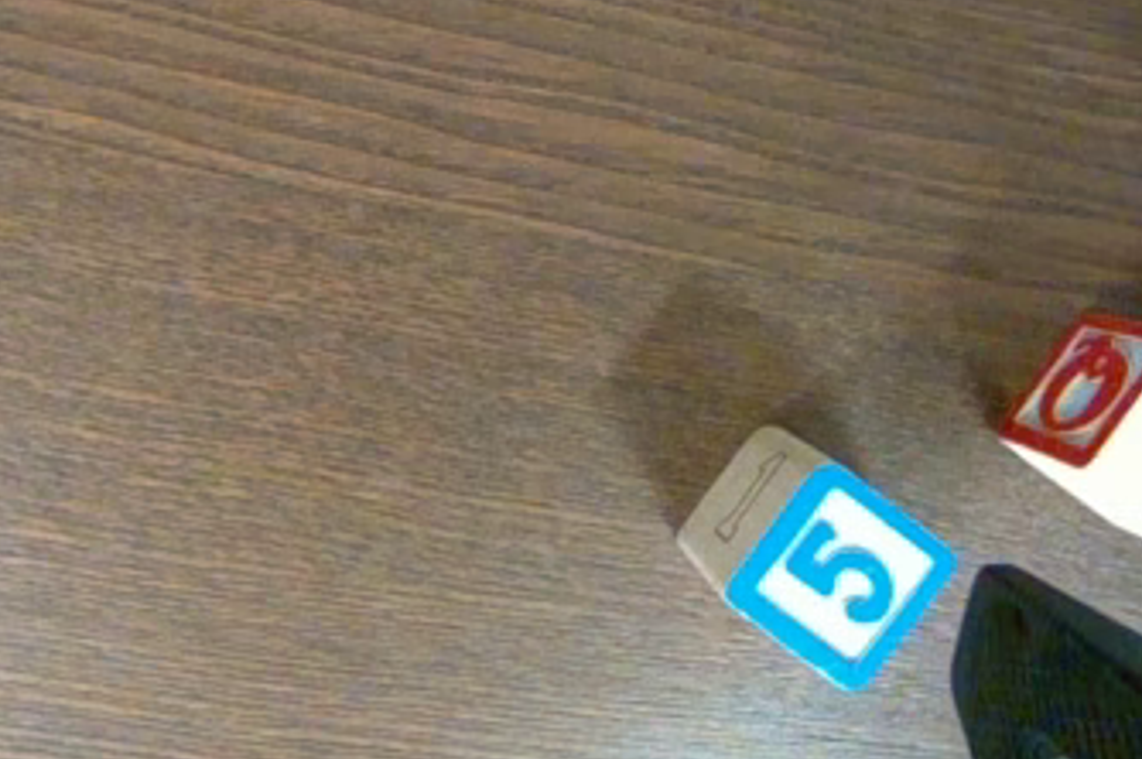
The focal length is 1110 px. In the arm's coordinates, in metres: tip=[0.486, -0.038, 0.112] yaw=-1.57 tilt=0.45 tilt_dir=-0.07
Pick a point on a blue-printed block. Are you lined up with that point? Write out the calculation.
Blue-printed block: pixel (835, 582)
Spot straight below the gripper: (407, 411)
Offset right in the image ≈ 0.072 m
Offset up in the image ≈ -0.024 m
Image right, in the arm's axes = (cos(yaw), sin(yaw)) = (cos(-1.57), sin(-1.57)) = (0.001, -1.000)
Image up, in the arm's axes = (-sin(yaw), cos(yaw)) = (1.000, 0.001)
Move = offset right × image right + offset up × image up = 0.072 × (0.001, -1.000) + (-0.024) × (1.000, 0.001) = (-0.024, -0.072) m
Target = tip + move = (0.486, -0.038) + (-0.024, -0.072) = (0.462, -0.110) m
Distance to move = √((-0.024)² + (-0.072)²) = 0.076 m
Lined up (within 0.02 m)? 0.076 ≥ 0.02, so no
